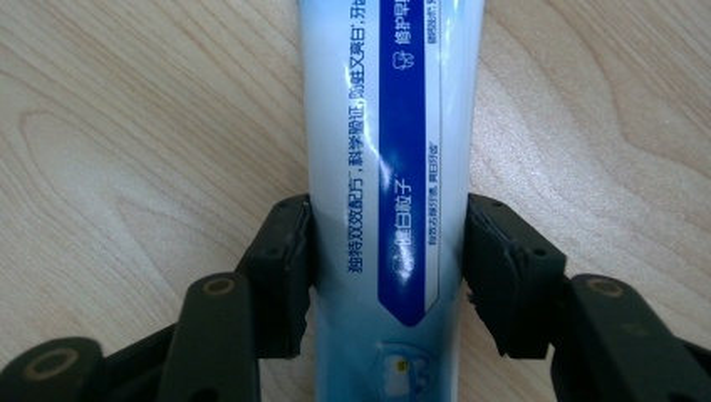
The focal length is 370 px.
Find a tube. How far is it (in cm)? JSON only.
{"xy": [391, 49], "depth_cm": 7.5}
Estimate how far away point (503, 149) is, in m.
0.109
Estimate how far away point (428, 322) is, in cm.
8.0
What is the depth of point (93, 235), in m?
0.121
